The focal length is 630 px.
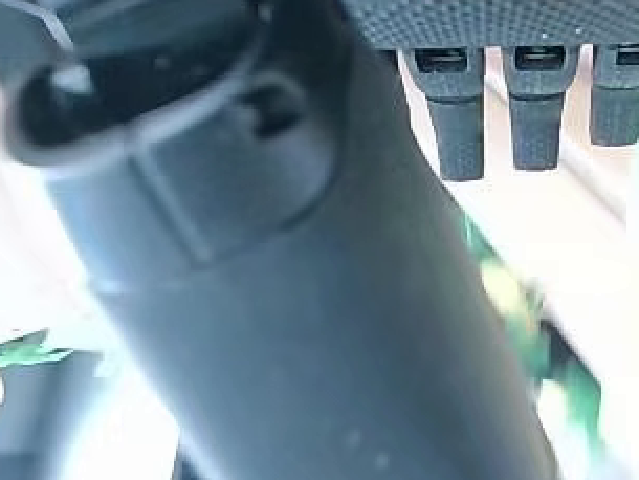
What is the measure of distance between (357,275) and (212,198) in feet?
0.049

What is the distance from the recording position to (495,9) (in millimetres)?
66

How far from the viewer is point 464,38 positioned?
0.262 feet

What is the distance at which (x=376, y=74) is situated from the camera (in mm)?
61

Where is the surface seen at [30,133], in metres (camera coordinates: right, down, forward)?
(-0.023, -0.009, 0.058)

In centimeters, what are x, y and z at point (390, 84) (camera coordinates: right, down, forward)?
(0.7, -1.6, 6.5)

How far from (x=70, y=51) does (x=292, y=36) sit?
0.018 metres

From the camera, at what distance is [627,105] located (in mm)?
137

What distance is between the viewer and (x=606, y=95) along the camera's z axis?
134mm

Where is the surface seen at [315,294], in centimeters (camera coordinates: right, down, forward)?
(0.0, 0.5, 5.9)

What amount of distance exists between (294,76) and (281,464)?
0.128ft

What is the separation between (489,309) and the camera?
7.6 cm

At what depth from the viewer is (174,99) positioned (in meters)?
0.056

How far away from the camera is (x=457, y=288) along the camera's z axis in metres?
0.069

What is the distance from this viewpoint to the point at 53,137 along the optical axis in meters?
0.059

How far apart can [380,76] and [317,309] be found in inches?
0.92

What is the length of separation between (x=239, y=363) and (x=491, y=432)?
3.1 cm
